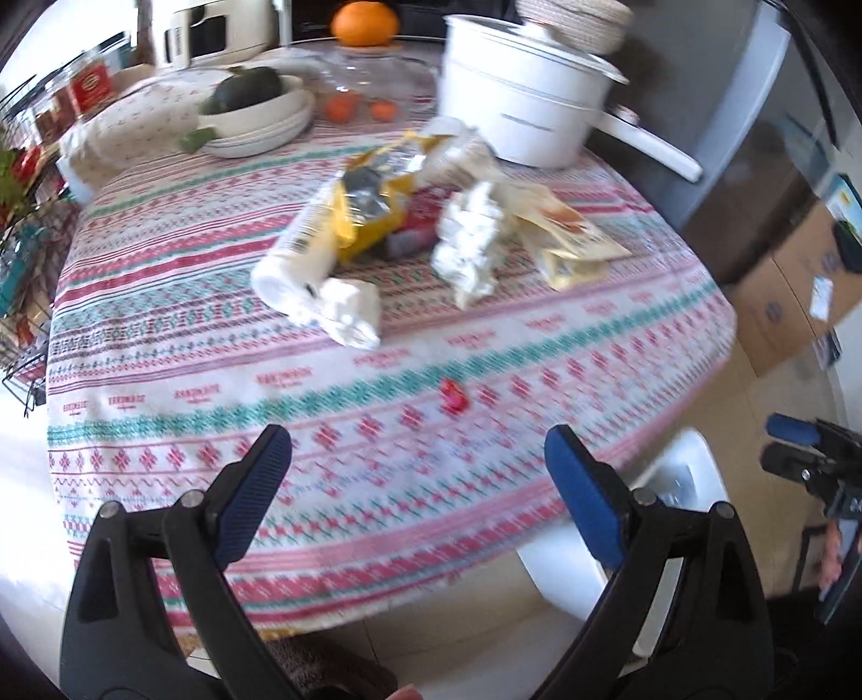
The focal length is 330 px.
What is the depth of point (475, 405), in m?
0.230
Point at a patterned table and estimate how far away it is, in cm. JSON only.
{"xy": [485, 345], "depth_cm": 25.5}
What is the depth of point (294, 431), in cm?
20.3
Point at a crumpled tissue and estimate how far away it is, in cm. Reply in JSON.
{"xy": [350, 310], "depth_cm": 21.2}
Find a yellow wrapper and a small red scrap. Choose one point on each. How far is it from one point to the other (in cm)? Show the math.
Yellow wrapper: pixel (367, 208), depth ≈ 21.1 cm
Small red scrap: pixel (454, 396), depth ≈ 23.1 cm
Gap across the image ≈ 14.3 cm
Depth gap = 23.1 − 21.1 = 2.0 cm
Total distance = √(gap across the image² + depth gap²) = √(14.3² + 2.0²) = 14.4 cm
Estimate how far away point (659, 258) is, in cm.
34.0
